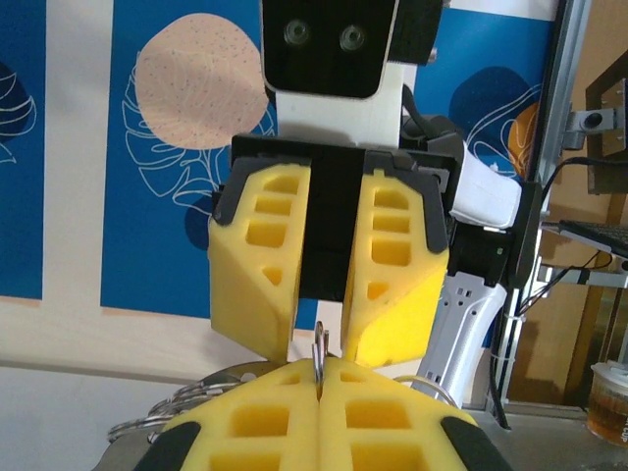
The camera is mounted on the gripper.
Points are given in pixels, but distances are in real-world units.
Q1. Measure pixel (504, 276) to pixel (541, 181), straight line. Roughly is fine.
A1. 35 cm

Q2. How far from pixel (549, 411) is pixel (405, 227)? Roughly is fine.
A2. 87 cm

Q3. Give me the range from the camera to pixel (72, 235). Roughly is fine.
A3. 72 cm

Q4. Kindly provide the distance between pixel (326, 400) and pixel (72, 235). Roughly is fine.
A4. 80 cm

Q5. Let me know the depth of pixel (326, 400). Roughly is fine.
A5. 7 cm

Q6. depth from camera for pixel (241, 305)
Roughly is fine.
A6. 10 cm

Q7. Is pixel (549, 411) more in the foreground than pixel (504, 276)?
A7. no

